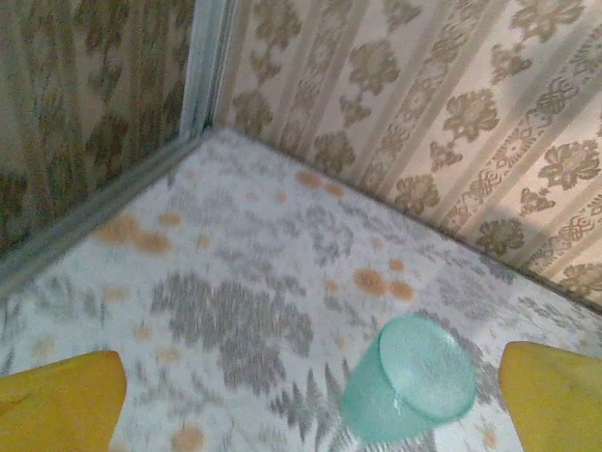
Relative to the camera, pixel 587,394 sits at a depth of 6.5 cm.
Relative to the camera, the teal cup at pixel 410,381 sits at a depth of 28.3 cm.
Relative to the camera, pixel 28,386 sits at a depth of 7.4 cm.
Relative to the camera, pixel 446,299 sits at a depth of 45.9 cm.
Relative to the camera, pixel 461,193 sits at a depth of 54.3 cm.
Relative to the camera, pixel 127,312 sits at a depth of 32.3 cm.
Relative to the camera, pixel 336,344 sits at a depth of 36.7 cm.
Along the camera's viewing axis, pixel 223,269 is 38.6 cm out.
